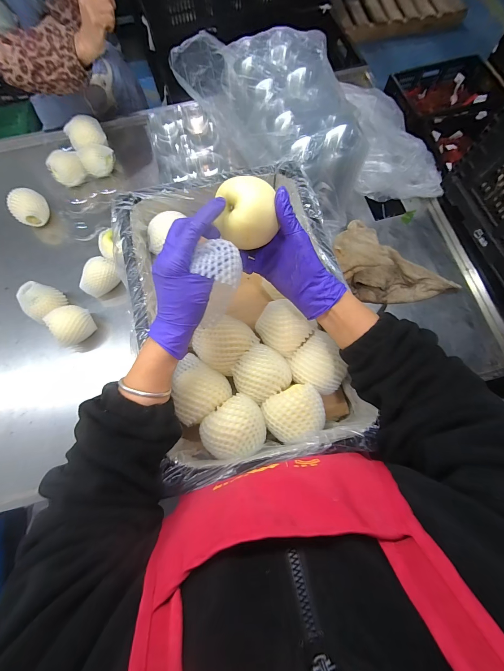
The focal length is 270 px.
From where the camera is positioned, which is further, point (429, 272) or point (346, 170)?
point (429, 272)

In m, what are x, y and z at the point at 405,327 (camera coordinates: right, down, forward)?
(0.190, -0.010, 0.335)

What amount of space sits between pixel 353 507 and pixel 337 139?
2.263 feet

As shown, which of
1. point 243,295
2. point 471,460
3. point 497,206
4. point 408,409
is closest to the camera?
point 471,460

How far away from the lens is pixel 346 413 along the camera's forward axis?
46.7 cm

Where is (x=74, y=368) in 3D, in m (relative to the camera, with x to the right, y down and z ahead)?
(-0.457, 0.086, 0.695)

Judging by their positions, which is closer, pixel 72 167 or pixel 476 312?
pixel 476 312

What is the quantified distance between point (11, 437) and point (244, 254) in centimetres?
70.4

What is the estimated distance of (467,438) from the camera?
9.57 inches

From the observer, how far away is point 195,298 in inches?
12.39

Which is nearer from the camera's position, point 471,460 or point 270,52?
point 471,460

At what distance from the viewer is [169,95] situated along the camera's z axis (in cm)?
132.4

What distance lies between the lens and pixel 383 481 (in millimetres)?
231

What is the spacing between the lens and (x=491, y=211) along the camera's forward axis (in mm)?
616

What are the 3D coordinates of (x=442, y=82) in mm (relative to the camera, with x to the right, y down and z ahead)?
(1145, -1522, 1617)

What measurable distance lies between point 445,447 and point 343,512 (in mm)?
124

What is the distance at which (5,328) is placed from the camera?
706 millimetres

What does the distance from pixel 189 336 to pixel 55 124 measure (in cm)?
101.1

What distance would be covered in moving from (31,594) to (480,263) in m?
0.957

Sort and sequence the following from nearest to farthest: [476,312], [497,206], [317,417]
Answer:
[317,417] < [497,206] < [476,312]

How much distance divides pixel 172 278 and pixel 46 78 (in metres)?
0.752

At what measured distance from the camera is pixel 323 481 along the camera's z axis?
24.0 cm

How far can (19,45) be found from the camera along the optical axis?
1.968ft
